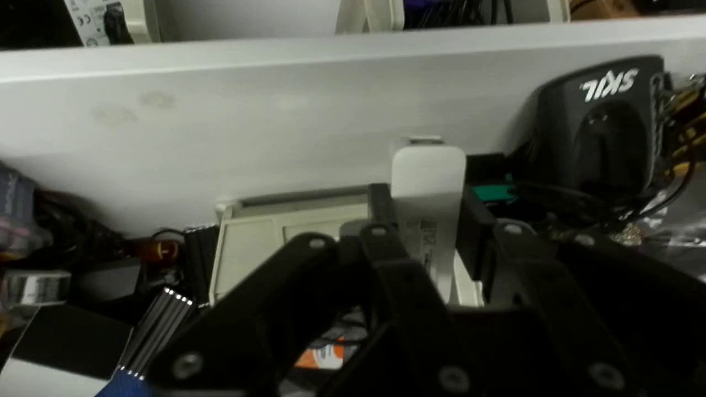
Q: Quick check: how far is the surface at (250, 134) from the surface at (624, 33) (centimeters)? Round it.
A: My estimate is 24 centimeters.
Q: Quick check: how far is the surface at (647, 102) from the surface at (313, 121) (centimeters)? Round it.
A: My estimate is 22 centimeters.
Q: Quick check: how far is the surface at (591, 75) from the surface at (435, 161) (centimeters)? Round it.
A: My estimate is 17 centimeters.
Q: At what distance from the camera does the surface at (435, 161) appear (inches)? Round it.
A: 6 inches or so.
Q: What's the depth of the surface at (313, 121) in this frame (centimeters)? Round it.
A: 26 centimeters or so.
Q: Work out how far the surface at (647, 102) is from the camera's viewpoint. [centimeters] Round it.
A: The camera is 27 centimeters from the surface at (647, 102).
